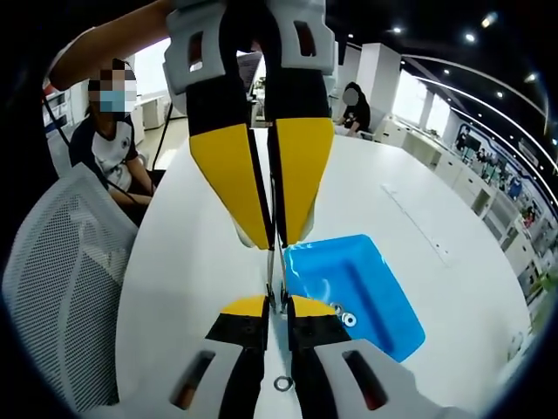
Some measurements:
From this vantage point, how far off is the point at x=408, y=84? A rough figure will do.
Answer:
2.98 m
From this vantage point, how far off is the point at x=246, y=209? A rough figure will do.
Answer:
0.06 m
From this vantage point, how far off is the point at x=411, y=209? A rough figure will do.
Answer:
0.40 m
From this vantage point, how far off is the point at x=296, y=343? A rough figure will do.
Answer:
0.06 m
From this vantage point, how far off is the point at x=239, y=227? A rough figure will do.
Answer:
0.07 m
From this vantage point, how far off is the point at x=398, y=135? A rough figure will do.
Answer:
2.41 m
